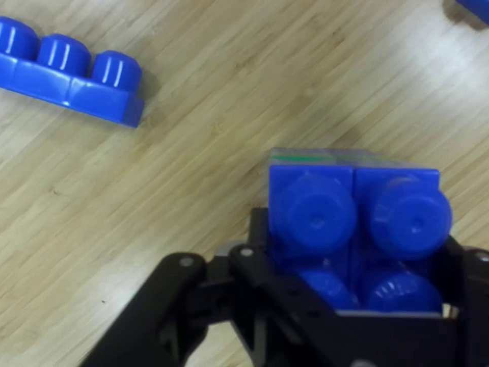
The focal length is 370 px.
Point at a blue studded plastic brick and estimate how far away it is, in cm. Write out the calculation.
Pixel: (1, 56)
Edges: (33, 96), (53, 34)
Size in pixels = √((53 - 33)² + (96 - 34)²) = 65 px
Real size ≈ 3.7 cm
Distance = focal length × real size / size in pixels = 370 × 3.7 / 65 = 21.1 cm
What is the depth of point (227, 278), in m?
0.12
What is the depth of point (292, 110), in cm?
24.4
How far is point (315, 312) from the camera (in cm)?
8.8
